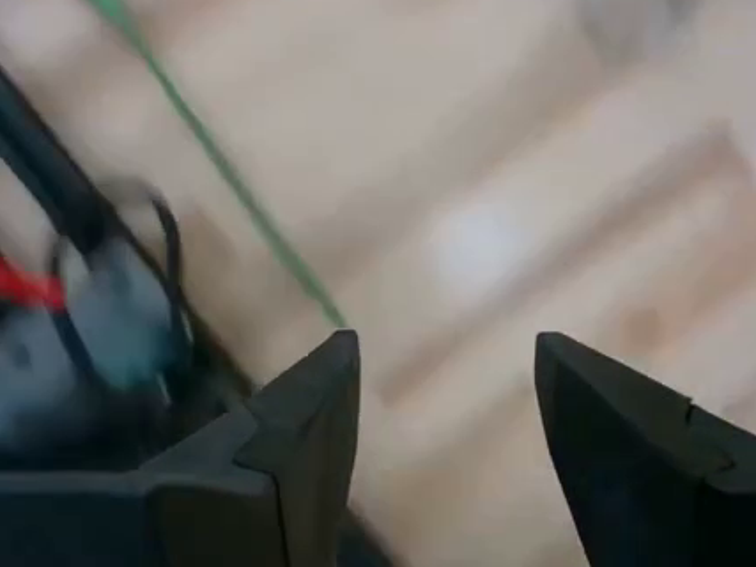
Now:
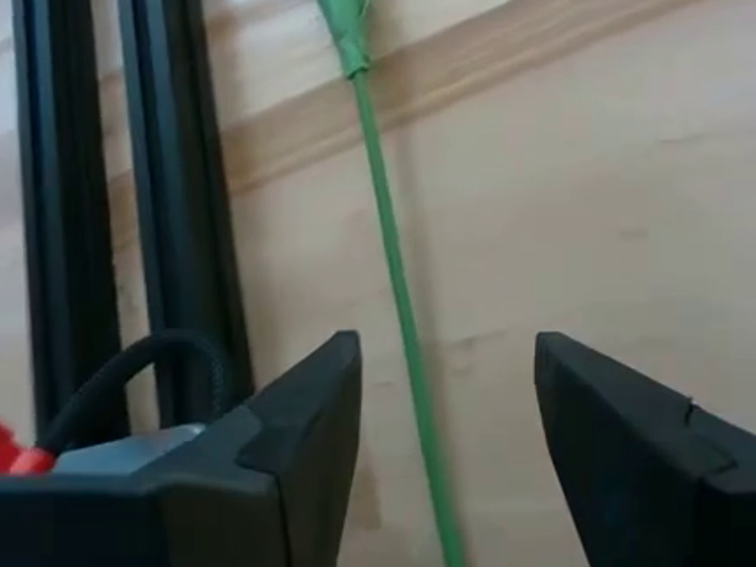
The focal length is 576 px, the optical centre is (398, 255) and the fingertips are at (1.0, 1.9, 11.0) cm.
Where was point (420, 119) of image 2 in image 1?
[176, 45]
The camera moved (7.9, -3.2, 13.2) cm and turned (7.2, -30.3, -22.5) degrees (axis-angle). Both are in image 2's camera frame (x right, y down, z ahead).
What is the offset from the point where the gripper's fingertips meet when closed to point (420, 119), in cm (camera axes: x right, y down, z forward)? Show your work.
Same point in image 1: (176, 45)
Lens distortion: small
Corrected for the turn = (176, 45) rotated by (-7.2, 30.3, 22.5) degrees = (564, 121)
Disparity in x = 564 - 420 = 144 px
Pixels from centre = 564 - 398 = 166 px
Depth = (focal length * move right - pixels from centre * move ahead) / disparity = (576 * 7.9 - 166 * 13.2) / 144 = (4550.4 - 2191.2) / 144 = 2359.2 / 144 = 16.4 cm
Right of the camera = (x - centre x) * depth / focal length = (420 - 398) * 16.4 / 576 = 0.6 cm
Down from the camera = (y - centre y) * depth / focal length = (119 - 255) * 16.4 / 576 = -3.9 cm
Offset = (right, down, depth) - fingertips = (0.6, -3.9, 16.4) - (1.0, 1.9, 11.0) = (-0.4, -5.8, 5.4) cm
Would closing now pinch that exact spot? no
